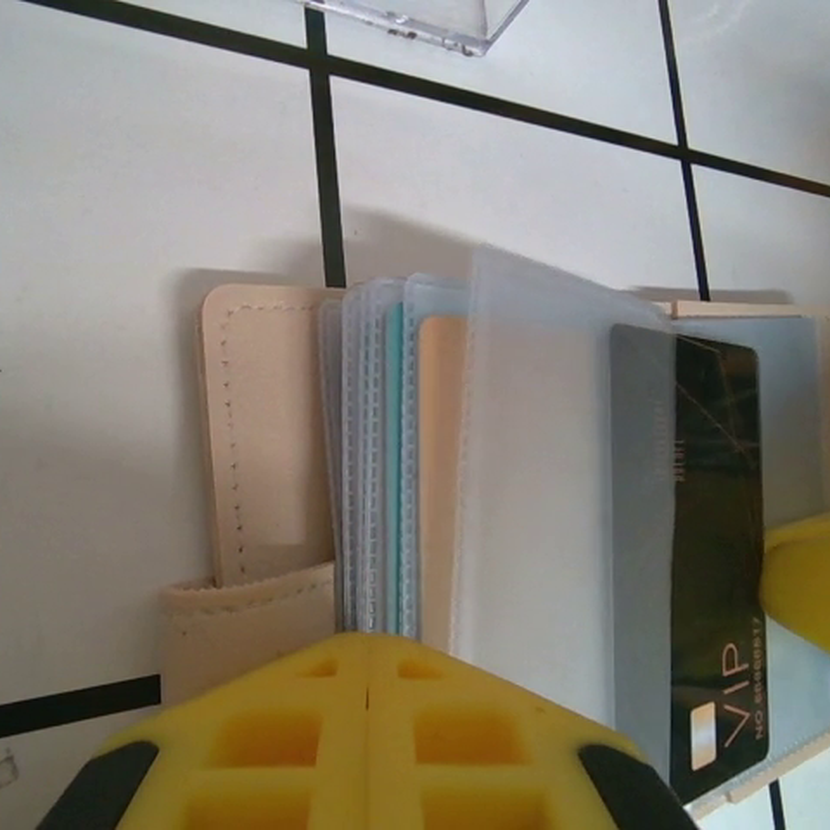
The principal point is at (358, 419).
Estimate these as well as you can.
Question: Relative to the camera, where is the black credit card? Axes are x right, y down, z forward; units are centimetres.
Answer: (7.0, 2.6, 13.3)

